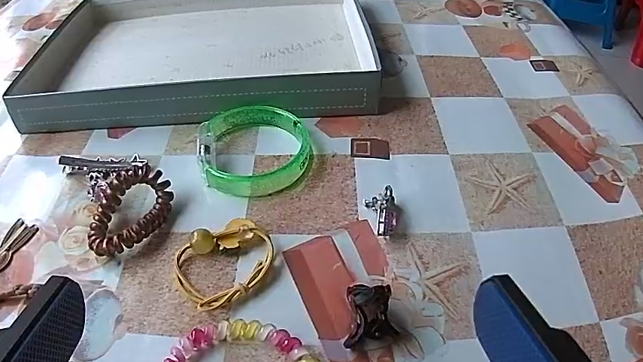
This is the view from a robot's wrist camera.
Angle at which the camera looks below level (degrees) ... 45°
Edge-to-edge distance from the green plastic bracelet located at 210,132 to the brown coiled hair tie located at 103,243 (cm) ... 2.2 cm
